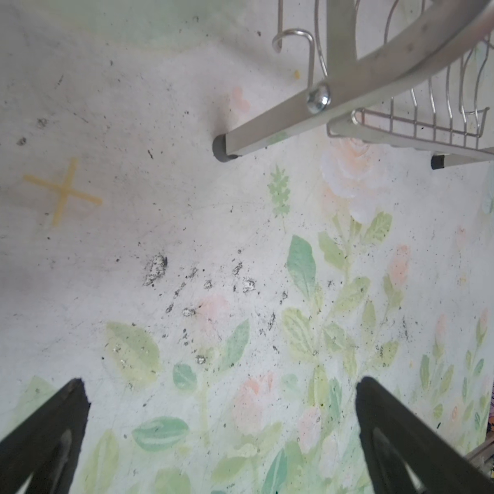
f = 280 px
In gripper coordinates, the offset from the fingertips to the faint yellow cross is 3.0 inches to the left, 1.9 inches up and 2.6 inches forward.
